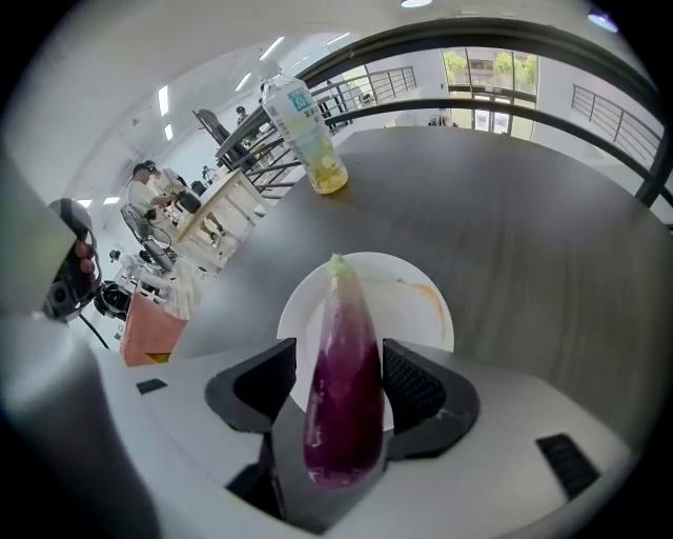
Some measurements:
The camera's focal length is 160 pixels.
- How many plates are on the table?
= Just one.
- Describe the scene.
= A gripper holds a purple eggplant over a white plate on a dark tabletop, with a clear plastic bottle standing nearby. Behind the table are dark railings and a bright, white-walled room. People can be seen near a light-coloured table on the left.
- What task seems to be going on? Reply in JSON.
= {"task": "picking up or placing an eggplant", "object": "eggplant", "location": "over a white plate"}
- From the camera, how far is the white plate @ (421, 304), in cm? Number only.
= 11.5
